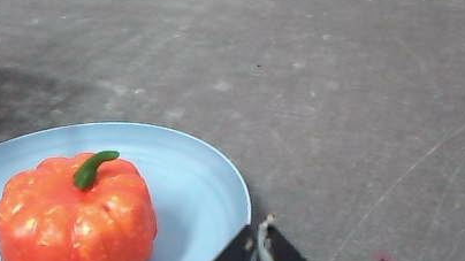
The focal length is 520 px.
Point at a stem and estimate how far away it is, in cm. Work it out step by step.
Location: (84, 176)
Edge pixels: (76, 186), (109, 151)
Apparent span = √((109 - 76)² + (186 - 151)²) = 48 px
Actual span ≈ 2.3 cm
Depth = focal length · actual span / apparent span = 520 · 2.3 / 48 = 24.9 cm
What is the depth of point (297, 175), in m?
0.362
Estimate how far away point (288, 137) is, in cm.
40.4
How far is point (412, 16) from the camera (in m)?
0.635
